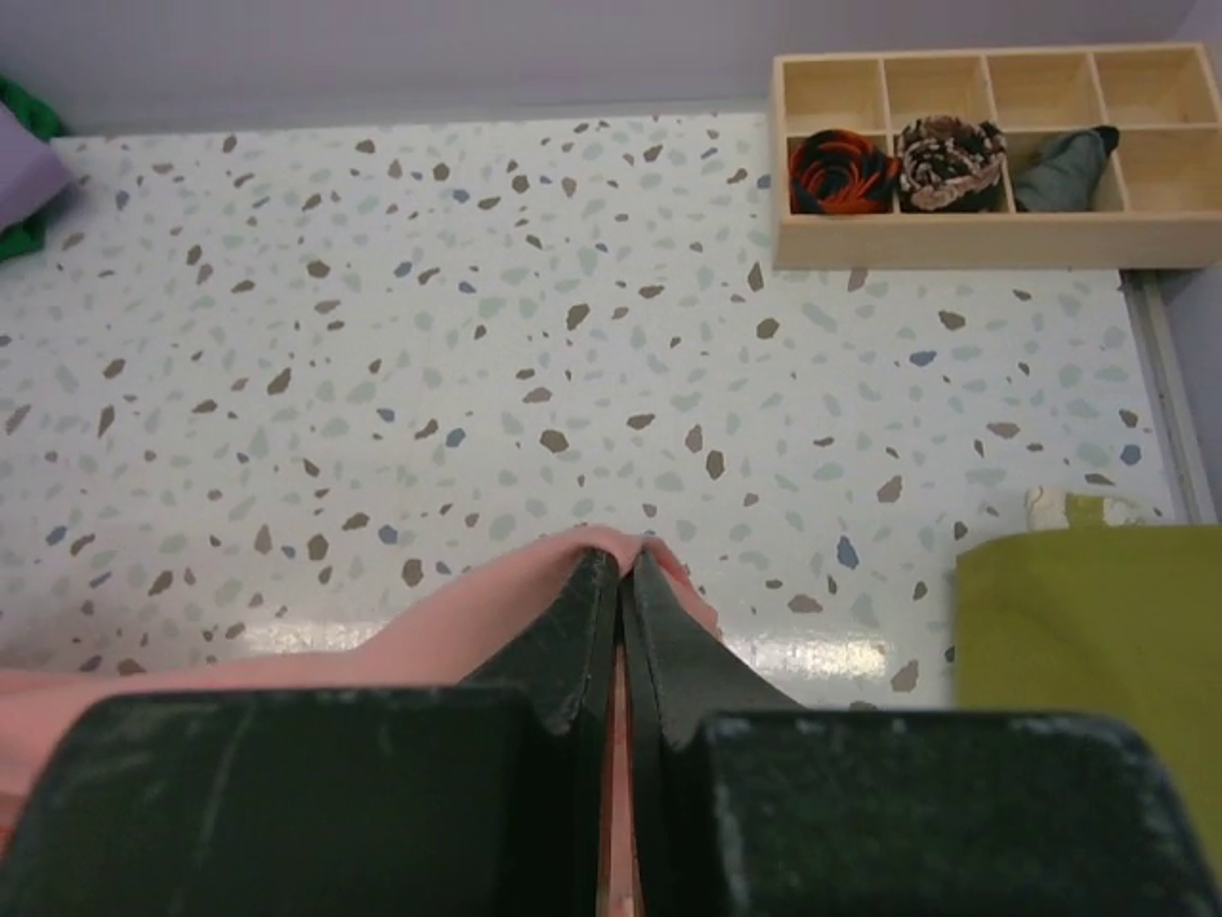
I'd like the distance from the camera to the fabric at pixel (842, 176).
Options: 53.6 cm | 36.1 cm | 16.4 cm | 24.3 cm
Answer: 53.6 cm
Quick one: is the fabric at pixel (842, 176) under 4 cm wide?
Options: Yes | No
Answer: No
